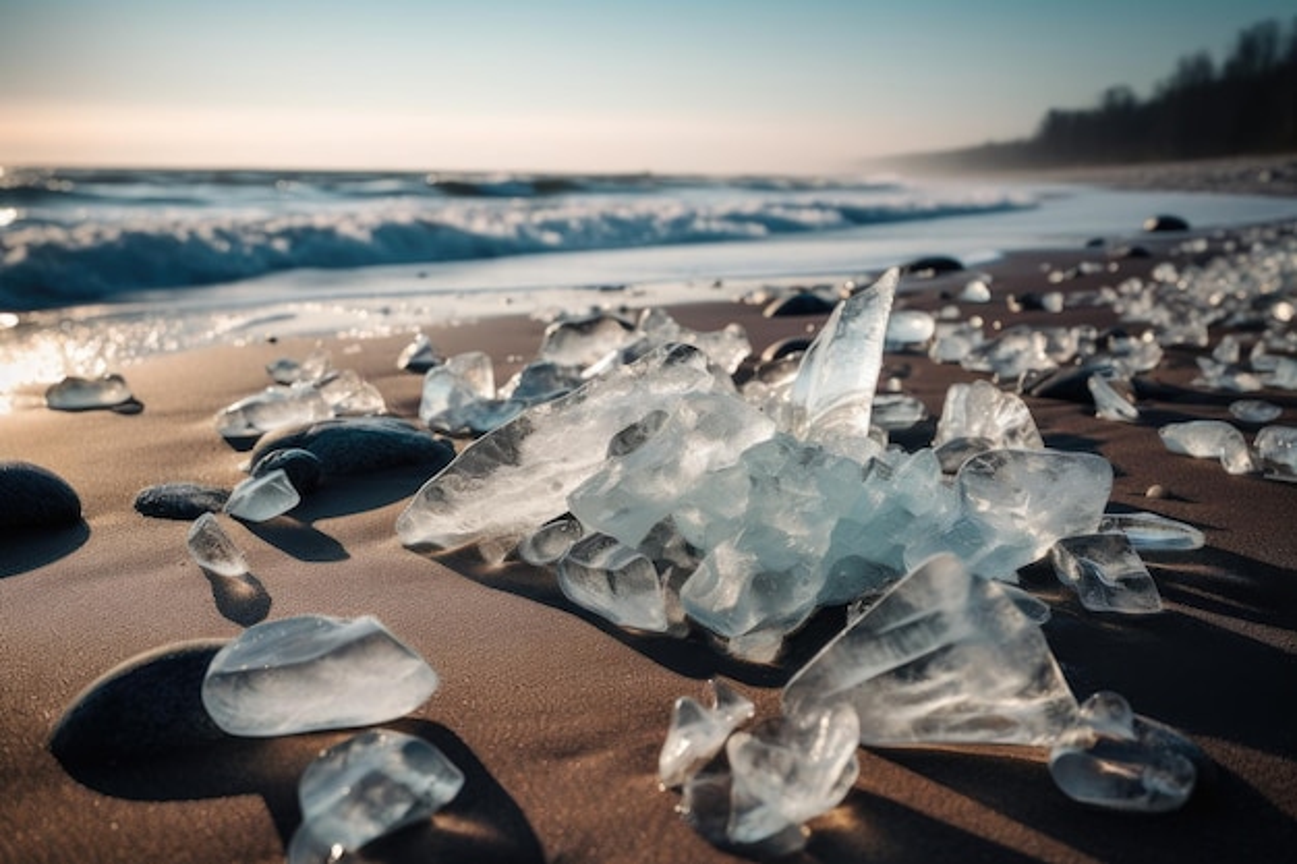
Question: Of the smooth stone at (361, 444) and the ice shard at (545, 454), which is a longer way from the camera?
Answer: the smooth stone

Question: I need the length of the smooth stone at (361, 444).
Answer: 16.8 centimeters

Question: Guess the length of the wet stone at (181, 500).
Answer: 7.4 centimeters

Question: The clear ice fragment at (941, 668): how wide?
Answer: 12.8 centimeters

